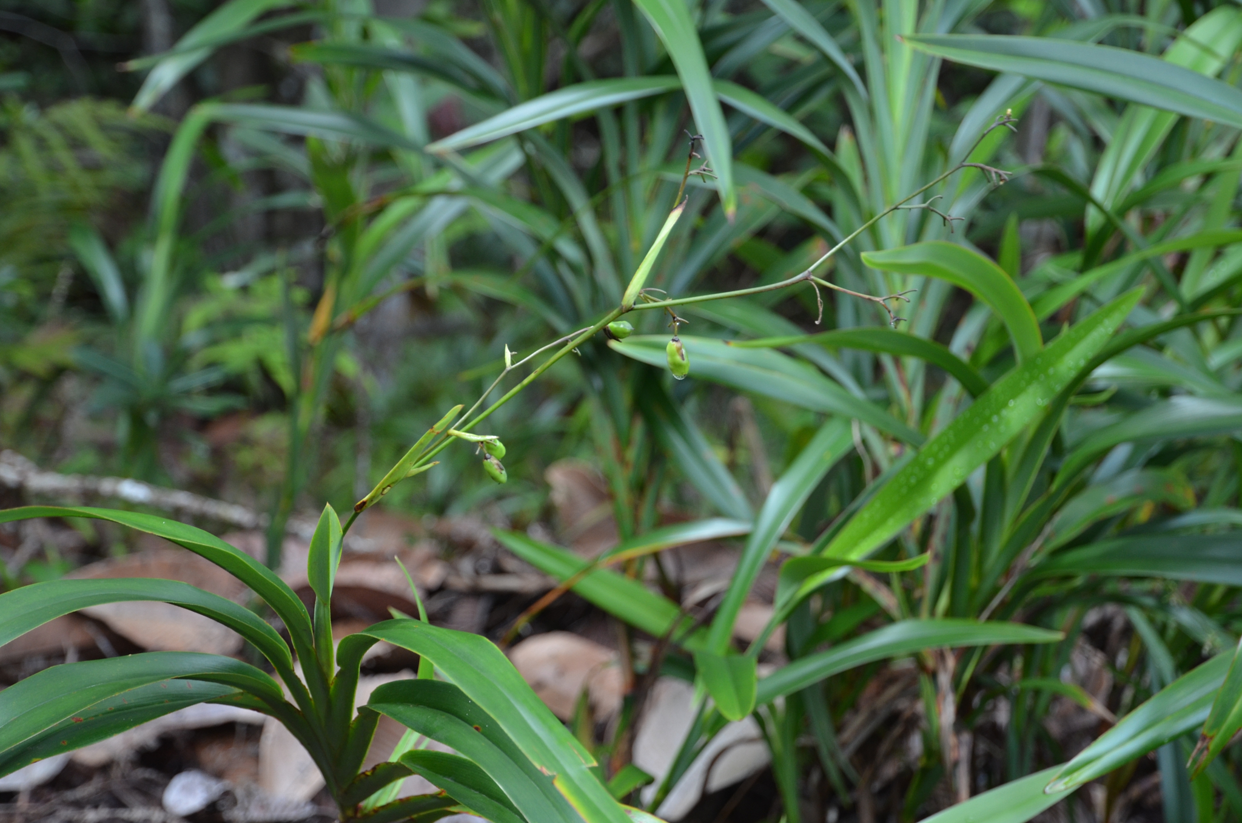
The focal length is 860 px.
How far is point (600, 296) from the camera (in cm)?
49.3
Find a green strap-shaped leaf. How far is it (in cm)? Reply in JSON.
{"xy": [980, 431], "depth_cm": 33.8}
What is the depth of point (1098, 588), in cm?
41.4
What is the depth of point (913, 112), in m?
0.427
